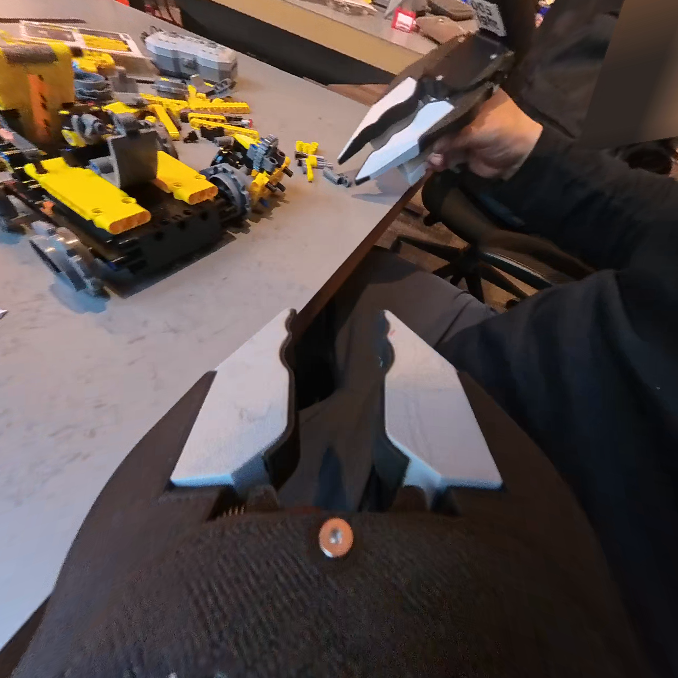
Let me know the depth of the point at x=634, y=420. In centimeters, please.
It's about 12.6 centimeters away.
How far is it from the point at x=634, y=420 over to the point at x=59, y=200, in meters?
0.313 meters or so.
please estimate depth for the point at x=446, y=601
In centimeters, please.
Looks like 4.3 centimeters.
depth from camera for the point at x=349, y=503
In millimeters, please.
It's about 192 millimeters away.
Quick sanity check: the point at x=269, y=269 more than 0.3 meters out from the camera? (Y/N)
N
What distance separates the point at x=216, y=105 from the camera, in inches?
Approximately 13.3 inches.
